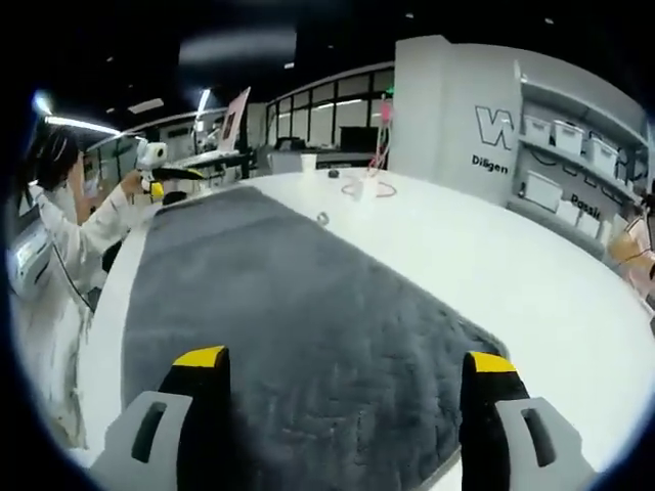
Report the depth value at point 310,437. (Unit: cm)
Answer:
8.5cm
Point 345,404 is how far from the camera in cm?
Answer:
10.4cm
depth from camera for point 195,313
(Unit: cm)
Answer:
16.9cm
